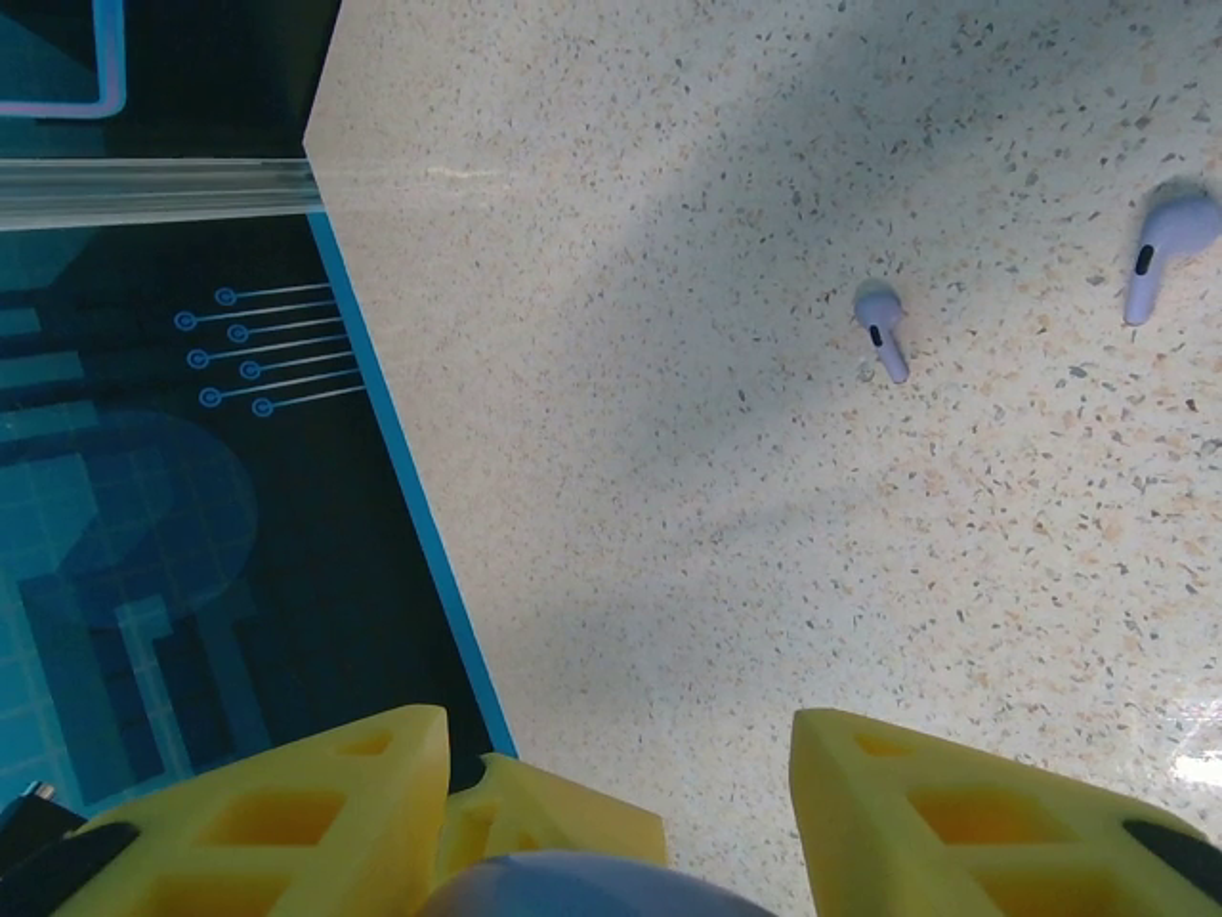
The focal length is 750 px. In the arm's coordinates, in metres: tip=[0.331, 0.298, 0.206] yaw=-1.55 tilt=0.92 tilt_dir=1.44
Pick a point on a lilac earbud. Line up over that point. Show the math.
Lilac earbud: at (875, 306)
Going straight down, the gripper lands at: (1183, 442)
Gap right in the image ~ -0.093 m
Gap up in the image ~ 0.028 m
Image right, in the arm's axes = (cos(yaw), sin(yaw)) = (cos(-1.55), sin(-1.55)) = (0.021, -1.000)
Image up, in the arm's axes = (-sin(yaw), cos(yaw)) = (1.000, 0.021)
Move = gap right * image right + gap up * image up = -0.093 * (0.021, -1.000) + 0.028 * (1.000, 0.021) = (0.026, 0.094) m
New position = tip + move = (0.331, 0.298) + (0.026, 0.094) = (0.357, 0.392) m
Length of the move = sqrt(0.026**2 + 0.094**2) = 0.098 m
Lined up already (within 0.02 m)? 0.098 >= 0.02, so no
